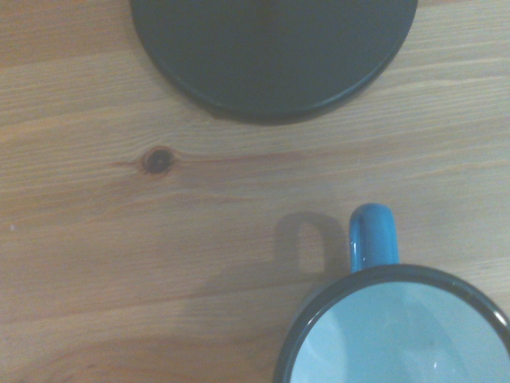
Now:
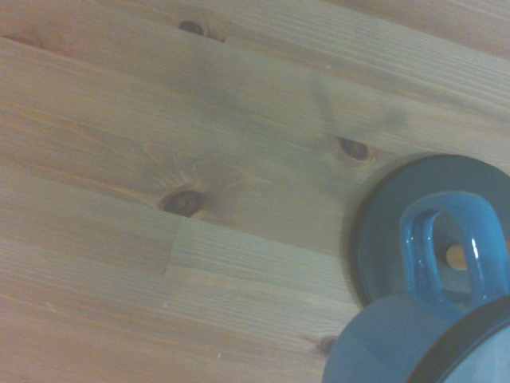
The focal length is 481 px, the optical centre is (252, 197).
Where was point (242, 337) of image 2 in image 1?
[36, 194]
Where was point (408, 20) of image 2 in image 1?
out of view
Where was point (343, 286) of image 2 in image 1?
[148, 82]
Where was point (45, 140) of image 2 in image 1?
out of view
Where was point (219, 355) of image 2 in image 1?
[13, 226]
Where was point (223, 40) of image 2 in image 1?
out of view
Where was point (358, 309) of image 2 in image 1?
[179, 103]
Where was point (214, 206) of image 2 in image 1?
out of view
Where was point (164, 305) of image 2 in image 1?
out of view
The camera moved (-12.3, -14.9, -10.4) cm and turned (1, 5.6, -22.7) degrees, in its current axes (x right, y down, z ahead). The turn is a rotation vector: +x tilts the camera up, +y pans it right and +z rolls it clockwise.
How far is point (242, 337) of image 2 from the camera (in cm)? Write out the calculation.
Match in image 1: (36, 194)
Lens distortion: small
Without the rotation = (36, 194) rotated by (-1, -5.6, 22.7) degrees = (-4, 106)
Disparity in x = -4 - 242 = -246 px
Pixels from centre = -4 - 252 = -256 px
Depth = (focal length · move right - pixels from centre · move ahead) / disparity = (481 · (-12.3) - (-256) · (-10.4)) / (-246) = (-5916.3 - 2662.4) / (-246) = -8578.7 / (-246) = 34.9 cm
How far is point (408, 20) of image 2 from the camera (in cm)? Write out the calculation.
Match in image 1: out of view, so can't triangulate
Depth by eye ≈ 40.3 cm
